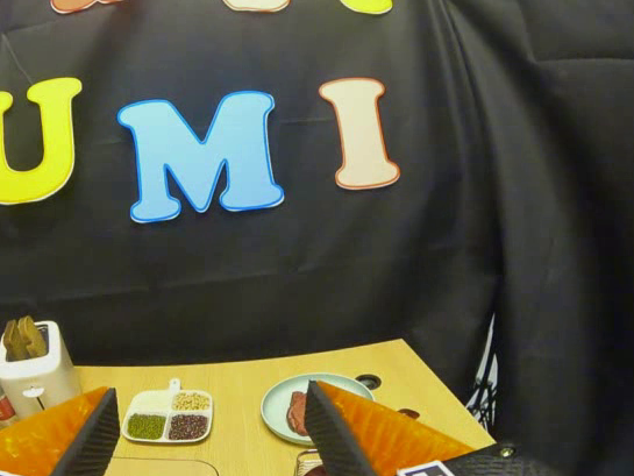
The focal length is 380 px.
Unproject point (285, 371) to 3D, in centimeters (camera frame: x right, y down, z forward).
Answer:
(-5.2, 31.2, 73.8)

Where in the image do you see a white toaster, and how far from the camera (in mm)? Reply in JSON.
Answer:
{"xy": [34, 370], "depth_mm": 429}

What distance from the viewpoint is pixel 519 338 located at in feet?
2.612

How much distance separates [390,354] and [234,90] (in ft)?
2.439

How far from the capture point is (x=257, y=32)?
76.1 centimetres

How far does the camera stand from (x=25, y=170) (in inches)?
24.21

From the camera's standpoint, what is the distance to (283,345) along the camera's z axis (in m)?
0.908

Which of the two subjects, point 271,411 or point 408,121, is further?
point 408,121

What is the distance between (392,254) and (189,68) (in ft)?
2.249

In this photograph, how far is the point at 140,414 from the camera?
0.547 m

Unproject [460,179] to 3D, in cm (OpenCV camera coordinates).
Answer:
(39.5, -17.0, 96.1)

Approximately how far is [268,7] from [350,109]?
35.2 cm

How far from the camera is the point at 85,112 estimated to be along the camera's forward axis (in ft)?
2.131

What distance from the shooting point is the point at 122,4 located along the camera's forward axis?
2.057 ft

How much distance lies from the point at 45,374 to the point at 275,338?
55.3 cm

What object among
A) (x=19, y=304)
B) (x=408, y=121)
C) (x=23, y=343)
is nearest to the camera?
(x=23, y=343)

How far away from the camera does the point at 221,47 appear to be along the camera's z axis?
0.737m

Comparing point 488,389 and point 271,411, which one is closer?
point 271,411
